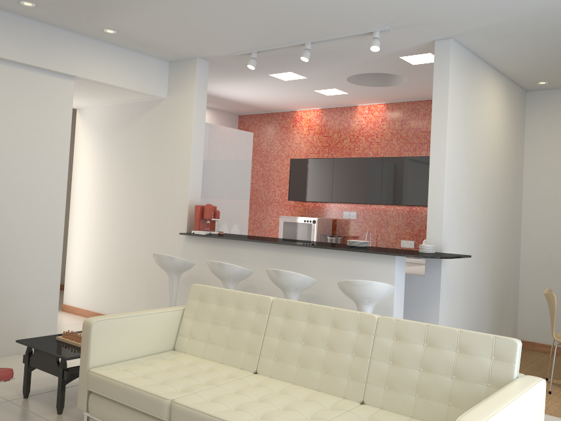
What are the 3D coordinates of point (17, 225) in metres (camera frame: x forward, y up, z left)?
(5.48, -0.14, 2.50)

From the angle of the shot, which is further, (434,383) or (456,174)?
(456,174)

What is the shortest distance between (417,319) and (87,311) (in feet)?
14.1

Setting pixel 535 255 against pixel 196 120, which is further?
pixel 535 255

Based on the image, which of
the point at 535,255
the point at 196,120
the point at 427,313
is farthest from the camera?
the point at 535,255

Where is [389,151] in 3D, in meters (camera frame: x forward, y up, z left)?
(8.40, 0.86, -1.58)

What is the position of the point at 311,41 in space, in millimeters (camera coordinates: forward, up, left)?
(5594, 1650, -303)

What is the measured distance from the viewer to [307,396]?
11.1ft

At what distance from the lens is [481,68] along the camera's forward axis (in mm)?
5961

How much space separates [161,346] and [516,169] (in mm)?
4894

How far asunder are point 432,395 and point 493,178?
387 centimetres

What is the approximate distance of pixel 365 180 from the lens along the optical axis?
8.23 meters

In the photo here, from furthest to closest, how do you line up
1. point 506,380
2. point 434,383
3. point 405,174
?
point 405,174 → point 434,383 → point 506,380

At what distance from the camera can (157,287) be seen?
6.71 meters

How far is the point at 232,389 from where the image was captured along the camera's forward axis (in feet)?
11.4

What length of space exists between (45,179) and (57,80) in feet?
3.30

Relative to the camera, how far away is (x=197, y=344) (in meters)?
4.14

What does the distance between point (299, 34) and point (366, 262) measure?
223cm

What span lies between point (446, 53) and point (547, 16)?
93cm

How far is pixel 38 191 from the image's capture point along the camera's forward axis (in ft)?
18.5

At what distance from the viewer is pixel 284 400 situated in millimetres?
3290

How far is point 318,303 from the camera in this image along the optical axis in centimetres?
534

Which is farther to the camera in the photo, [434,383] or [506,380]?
[434,383]
